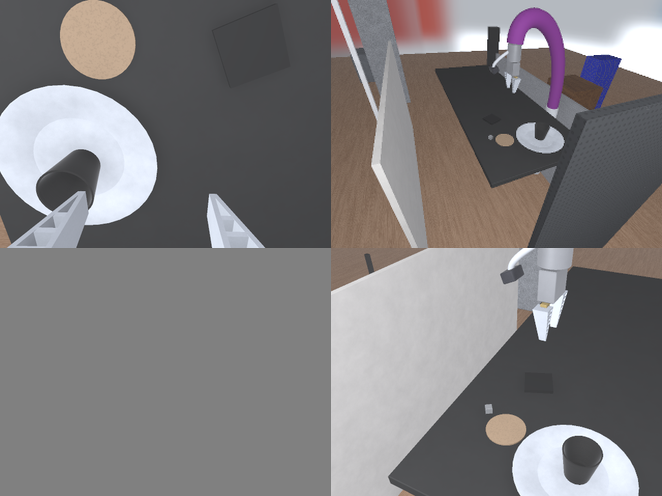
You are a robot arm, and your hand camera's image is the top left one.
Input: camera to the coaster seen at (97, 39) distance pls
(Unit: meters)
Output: That's 0.328 m.
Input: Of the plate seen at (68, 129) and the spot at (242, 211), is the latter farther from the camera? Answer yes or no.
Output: Yes.
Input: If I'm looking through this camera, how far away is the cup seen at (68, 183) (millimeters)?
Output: Maybe 398 mm.
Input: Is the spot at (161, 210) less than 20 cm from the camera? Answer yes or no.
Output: No.
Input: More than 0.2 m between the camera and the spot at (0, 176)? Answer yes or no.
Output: Yes.
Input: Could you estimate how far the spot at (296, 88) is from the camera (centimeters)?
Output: About 34.9 cm.
